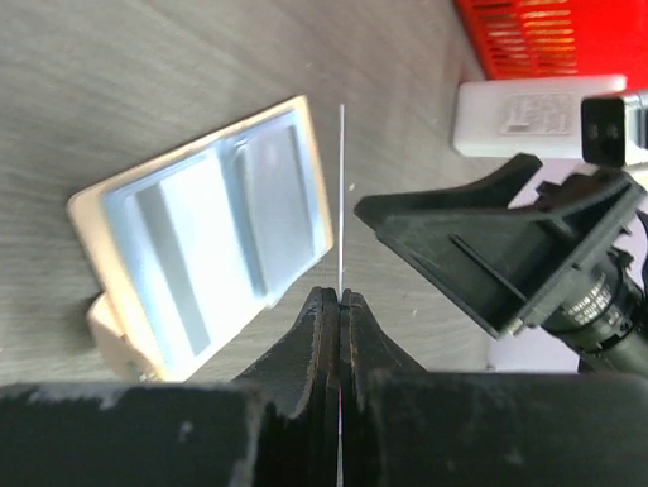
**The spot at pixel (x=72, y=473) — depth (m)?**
0.031 m

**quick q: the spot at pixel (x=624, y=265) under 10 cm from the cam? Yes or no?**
no

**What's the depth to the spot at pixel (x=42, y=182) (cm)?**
18.2 cm

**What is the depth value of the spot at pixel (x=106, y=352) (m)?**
0.211 m

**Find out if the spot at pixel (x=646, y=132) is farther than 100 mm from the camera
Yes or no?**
yes

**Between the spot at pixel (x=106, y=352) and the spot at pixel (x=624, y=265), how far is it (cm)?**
26.8 cm

